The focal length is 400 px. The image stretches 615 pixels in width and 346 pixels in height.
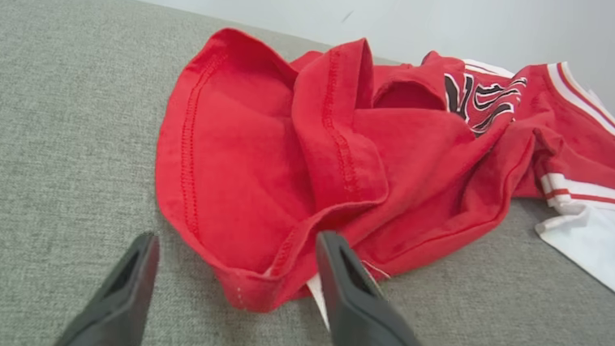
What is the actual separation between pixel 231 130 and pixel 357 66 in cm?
7.1

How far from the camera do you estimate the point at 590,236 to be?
271 millimetres

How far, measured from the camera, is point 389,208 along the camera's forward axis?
0.170 m

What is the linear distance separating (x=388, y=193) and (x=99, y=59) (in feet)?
0.588

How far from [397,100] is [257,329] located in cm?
15.4

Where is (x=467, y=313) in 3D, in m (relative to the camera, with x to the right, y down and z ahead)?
(0.071, 0.064, 0.189)

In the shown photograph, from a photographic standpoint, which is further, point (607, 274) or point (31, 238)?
point (607, 274)

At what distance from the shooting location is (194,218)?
0.156 meters

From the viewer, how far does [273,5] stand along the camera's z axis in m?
0.573

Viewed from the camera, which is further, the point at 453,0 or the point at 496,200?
the point at 453,0

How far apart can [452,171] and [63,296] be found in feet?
0.600

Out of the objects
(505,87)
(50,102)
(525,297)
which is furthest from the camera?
(505,87)

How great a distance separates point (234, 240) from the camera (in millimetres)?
158

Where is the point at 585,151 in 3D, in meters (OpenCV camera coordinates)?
(0.210, -0.015, 0.344)

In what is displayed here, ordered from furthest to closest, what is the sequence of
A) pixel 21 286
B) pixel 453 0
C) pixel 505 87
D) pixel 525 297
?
pixel 453 0 → pixel 505 87 → pixel 525 297 → pixel 21 286

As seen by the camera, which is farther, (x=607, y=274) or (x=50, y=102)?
(x=607, y=274)

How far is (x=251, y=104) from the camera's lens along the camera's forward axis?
225 millimetres

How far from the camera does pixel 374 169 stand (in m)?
0.175

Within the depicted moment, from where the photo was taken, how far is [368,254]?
0.565ft

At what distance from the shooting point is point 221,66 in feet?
0.799

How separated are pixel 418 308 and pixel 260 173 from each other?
9.1 centimetres

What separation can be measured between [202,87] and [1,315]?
152 millimetres

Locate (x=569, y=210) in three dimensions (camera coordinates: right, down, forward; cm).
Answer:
(15.0, 2.2, 25.5)
